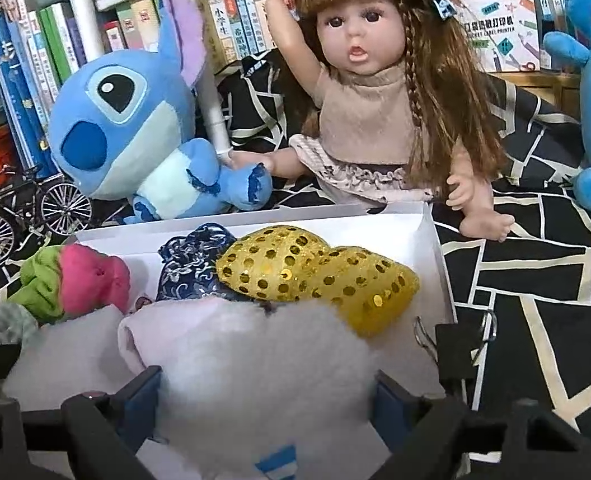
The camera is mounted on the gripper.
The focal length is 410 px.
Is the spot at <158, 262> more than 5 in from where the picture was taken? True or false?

true

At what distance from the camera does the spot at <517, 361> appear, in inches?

8 in

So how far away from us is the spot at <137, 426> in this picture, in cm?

10 cm

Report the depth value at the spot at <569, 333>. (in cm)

20 cm

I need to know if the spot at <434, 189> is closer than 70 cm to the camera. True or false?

true

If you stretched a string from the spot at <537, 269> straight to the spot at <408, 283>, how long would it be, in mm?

104 mm

